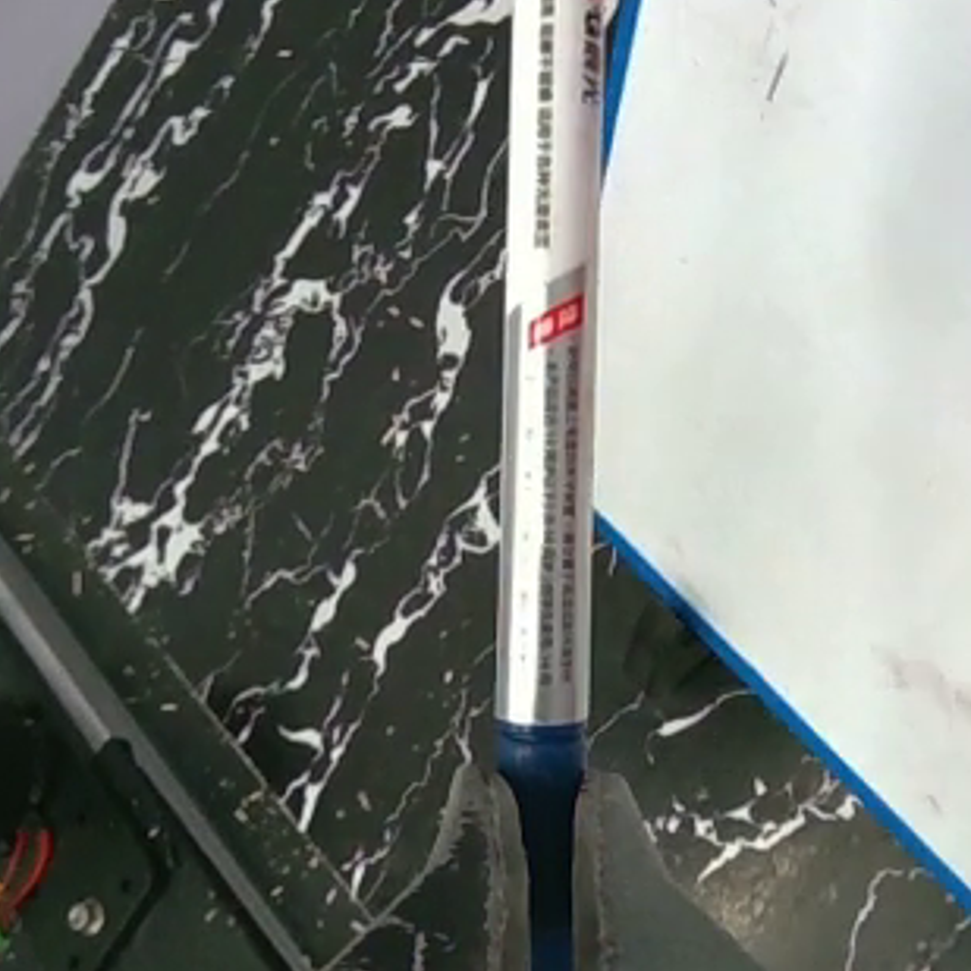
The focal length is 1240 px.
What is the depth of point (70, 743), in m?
0.51
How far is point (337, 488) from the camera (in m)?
0.47
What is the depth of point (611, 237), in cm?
32.8
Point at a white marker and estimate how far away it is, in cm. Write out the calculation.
Position in the image: (554, 287)
Edge pixels: (500, 477), (591, 479)
Apparent size = √((591 − 500)² + (479 − 477)²) = 91 px
Actual size ≈ 1.0 cm
Distance from the camera = focal length × actual size ÷ apparent size = 1240 × 1.0 ÷ 91 = 13.6 cm
